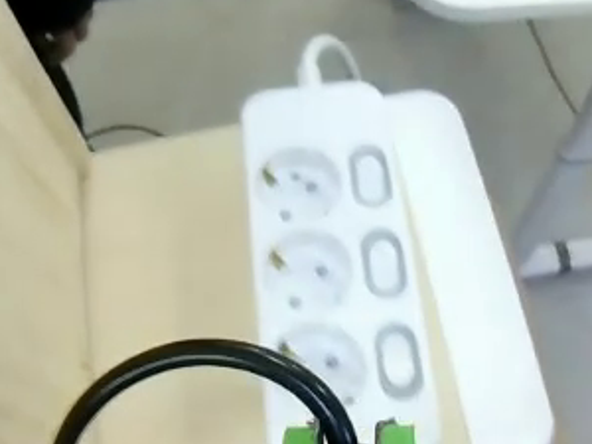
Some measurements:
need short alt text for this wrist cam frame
White power strip on a pale wooden surface

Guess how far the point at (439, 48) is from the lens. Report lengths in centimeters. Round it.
160 centimetres.

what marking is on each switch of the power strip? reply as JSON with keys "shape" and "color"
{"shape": "oval outline", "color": "gray"}

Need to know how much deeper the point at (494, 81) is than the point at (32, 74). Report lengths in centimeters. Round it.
126 centimetres.

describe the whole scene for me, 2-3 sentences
A white multi-socket power strip with a switch beside each socket lies on a light wooden surface, next to a plain white rounded object. A thick black cable arcs across the foreground near two green gripper tips. The gray floor and parts of some white furniture show in the background.

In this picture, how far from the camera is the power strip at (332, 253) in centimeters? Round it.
30 centimetres.

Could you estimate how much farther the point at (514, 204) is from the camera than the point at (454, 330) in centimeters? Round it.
110 centimetres.

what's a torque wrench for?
Tightening fasteners to a set torque

